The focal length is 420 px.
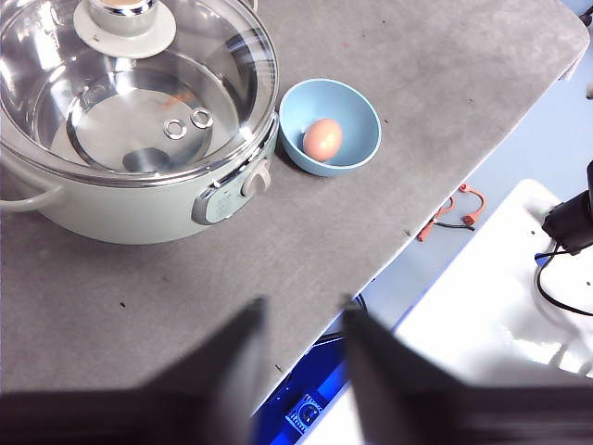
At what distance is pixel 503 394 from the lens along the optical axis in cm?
5.6

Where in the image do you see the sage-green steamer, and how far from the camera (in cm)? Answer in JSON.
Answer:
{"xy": [121, 209], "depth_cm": 32.2}

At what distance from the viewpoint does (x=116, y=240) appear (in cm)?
37.5

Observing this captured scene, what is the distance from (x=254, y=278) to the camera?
17.00 inches

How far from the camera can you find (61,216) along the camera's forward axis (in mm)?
343

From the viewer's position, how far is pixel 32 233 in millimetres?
398

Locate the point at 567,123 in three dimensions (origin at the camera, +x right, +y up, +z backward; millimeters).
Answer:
(1016, 382, -1626)

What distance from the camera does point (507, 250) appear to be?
0.566 meters

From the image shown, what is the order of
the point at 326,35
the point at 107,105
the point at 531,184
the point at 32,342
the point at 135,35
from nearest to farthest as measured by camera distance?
the point at 135,35 → the point at 32,342 → the point at 107,105 → the point at 326,35 → the point at 531,184

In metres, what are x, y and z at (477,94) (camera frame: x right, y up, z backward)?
(0.254, 0.188, -0.617)

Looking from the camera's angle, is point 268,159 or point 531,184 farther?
point 531,184

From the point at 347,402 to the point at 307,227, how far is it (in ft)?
0.618

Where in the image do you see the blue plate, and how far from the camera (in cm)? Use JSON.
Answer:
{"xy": [358, 116], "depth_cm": 49.2}

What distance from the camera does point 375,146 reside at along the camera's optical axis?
0.459 metres

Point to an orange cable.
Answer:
[471,220]

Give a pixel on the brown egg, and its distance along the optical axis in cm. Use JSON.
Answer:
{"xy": [322, 138], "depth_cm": 47.1}

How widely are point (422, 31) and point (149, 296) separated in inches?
21.45

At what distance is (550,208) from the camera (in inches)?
24.27

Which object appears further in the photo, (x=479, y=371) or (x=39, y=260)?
(x=479, y=371)

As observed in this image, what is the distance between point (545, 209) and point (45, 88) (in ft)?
2.081

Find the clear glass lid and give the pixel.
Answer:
(140, 84)

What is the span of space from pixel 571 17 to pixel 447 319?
62.1 cm
